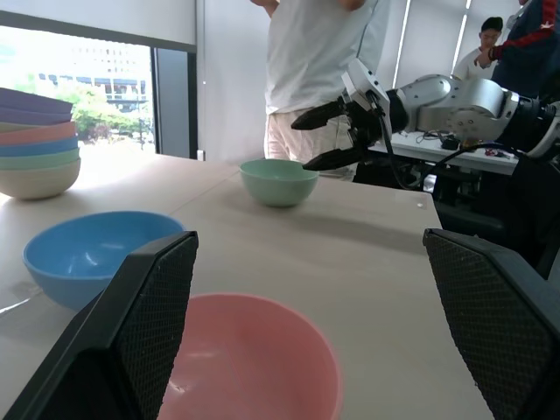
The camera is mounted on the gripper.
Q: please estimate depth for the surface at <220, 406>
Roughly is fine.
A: 0.22 m.
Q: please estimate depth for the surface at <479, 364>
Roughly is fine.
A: 0.08 m.
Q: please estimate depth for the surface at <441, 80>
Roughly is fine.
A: 0.40 m.
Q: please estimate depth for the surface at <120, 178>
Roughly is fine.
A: 0.63 m.
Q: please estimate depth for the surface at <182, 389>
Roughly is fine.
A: 0.23 m.
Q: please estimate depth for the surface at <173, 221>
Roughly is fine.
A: 0.35 m.
